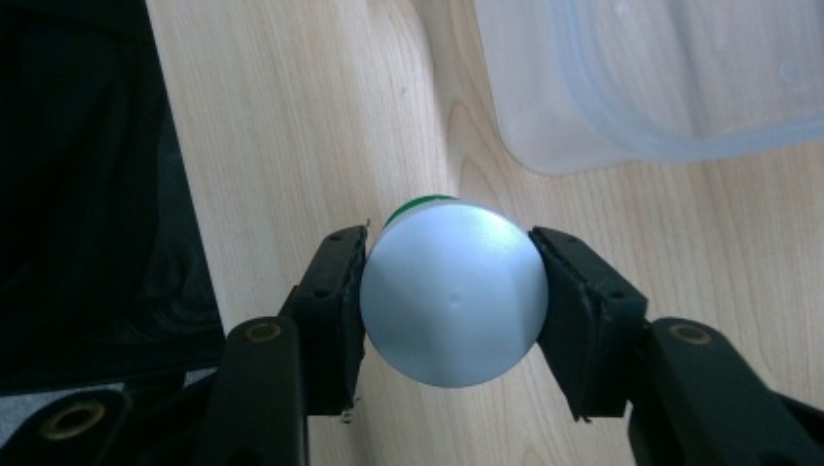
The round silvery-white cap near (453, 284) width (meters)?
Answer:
0.039 m
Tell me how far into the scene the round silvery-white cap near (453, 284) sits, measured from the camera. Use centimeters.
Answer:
8.6 cm
